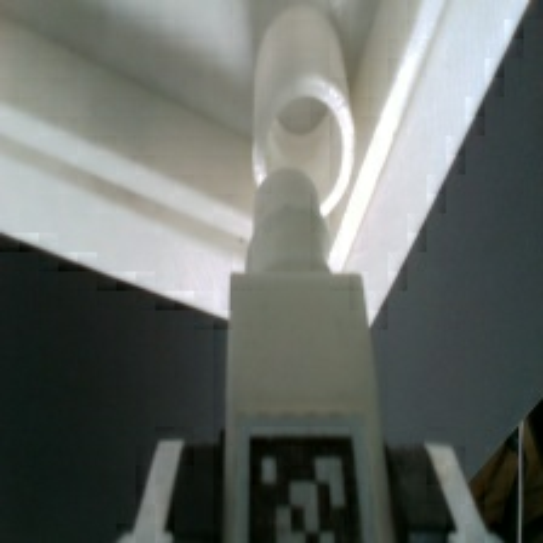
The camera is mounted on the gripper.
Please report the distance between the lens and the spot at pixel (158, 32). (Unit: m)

0.132 metres.

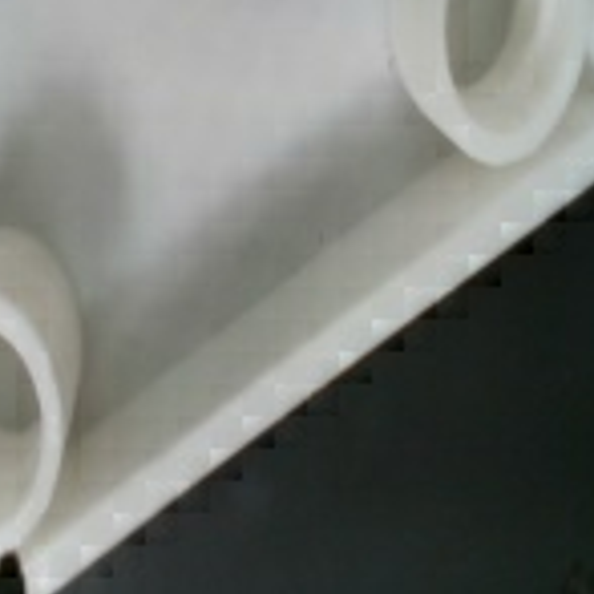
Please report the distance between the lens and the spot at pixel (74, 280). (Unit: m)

0.145 metres.

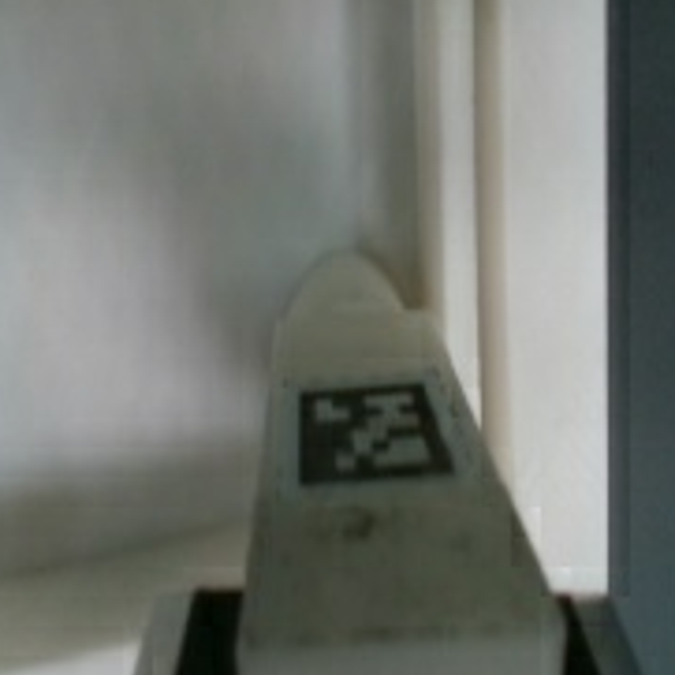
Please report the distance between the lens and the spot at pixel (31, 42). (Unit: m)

0.124 metres.

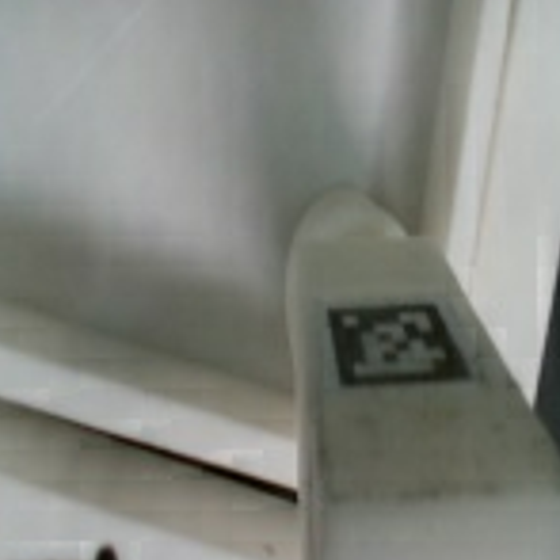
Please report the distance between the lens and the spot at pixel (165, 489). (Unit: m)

0.148 metres.

